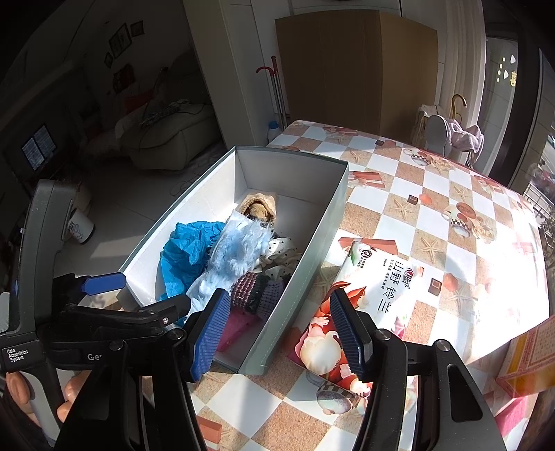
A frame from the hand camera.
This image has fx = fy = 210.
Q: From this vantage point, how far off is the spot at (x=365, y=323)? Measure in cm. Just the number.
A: 8.2
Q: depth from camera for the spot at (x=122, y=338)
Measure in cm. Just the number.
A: 8.4
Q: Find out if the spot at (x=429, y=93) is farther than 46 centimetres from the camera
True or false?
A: true
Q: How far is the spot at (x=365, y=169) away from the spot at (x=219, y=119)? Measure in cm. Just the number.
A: 119.7
